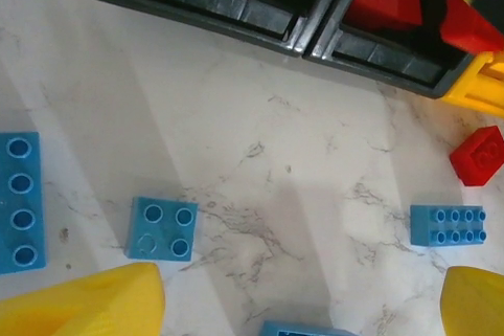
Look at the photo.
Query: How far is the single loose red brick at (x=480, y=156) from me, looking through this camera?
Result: 34.0 centimeters
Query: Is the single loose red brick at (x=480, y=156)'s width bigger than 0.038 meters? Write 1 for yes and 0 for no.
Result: 1
